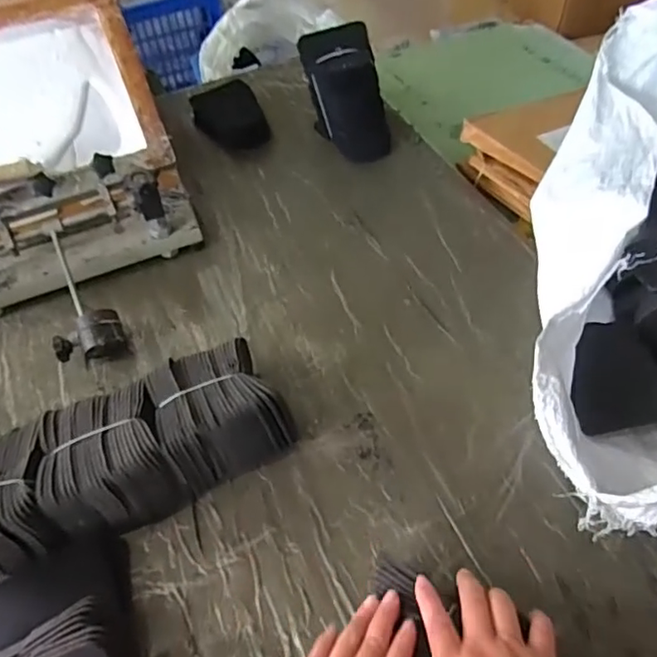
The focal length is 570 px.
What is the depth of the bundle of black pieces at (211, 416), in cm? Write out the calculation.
Edges: (186, 356), (244, 473)
Physical size ≈ 14.7 cm
Size in pixels = √((244 - 186)² + (473 - 356)²) = 131 px
Depth = focal length × physical size / size in pixels = 570 × 14.7 / 131 = 64.0 cm
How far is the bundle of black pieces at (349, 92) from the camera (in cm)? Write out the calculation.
Edges: (329, 28), (361, 162)
Physical size ≈ 22.9 cm
Size in pixels = √((361 - 329)² + (162 - 28)²) = 138 px
Depth = focal length × physical size / size in pixels = 570 × 22.9 / 138 = 94.6 cm
